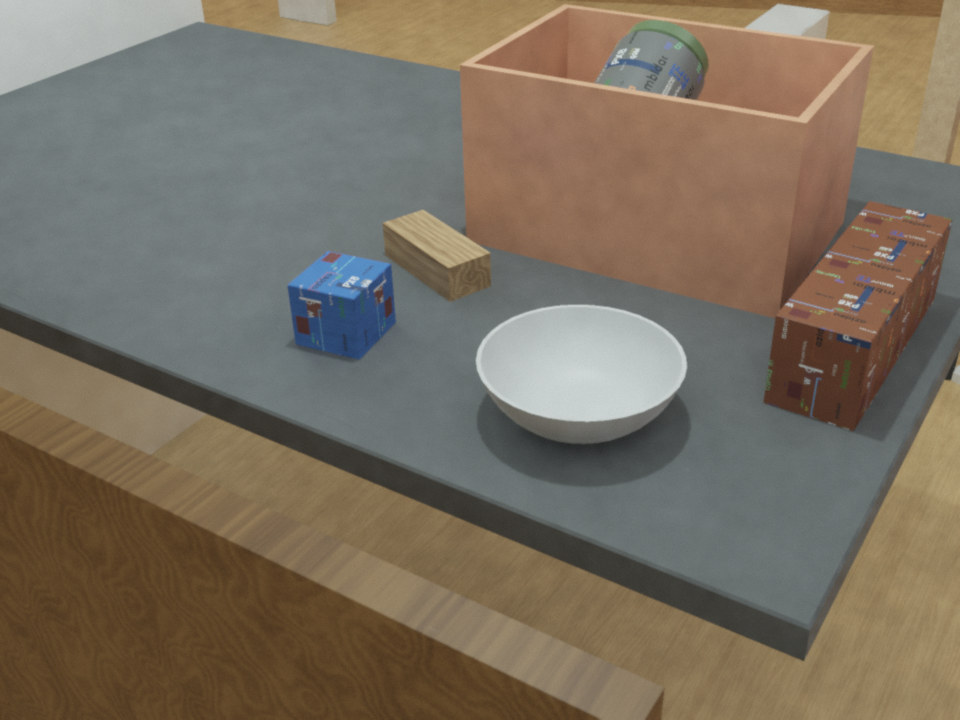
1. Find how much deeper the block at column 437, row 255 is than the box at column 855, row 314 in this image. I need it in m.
0.180 m
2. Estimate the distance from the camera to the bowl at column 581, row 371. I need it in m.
0.838 m
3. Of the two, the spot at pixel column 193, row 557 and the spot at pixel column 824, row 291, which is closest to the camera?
the spot at pixel column 193, row 557
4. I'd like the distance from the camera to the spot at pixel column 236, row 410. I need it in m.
0.841 m
